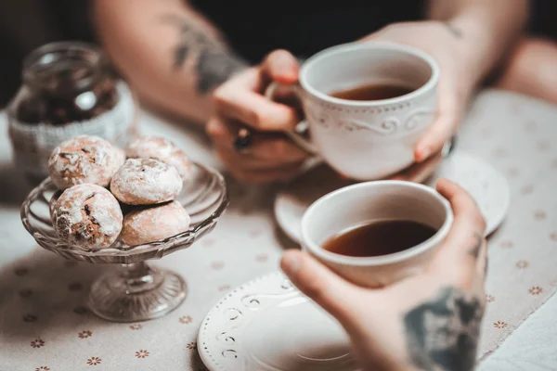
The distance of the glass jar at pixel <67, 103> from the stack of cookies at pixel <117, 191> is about 15.0 cm.
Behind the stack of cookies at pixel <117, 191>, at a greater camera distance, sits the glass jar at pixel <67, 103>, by 12.4 cm.
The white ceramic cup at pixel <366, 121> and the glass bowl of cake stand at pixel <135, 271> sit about 17.9 cm from each other.
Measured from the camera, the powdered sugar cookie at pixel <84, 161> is 57.9 cm away.
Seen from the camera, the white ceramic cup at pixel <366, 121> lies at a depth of 61.4 cm.
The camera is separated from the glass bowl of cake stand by 62.3 cm.
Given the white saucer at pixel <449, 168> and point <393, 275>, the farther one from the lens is the white saucer at pixel <449, 168>.
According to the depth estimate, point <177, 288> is 62.1 cm from the camera.
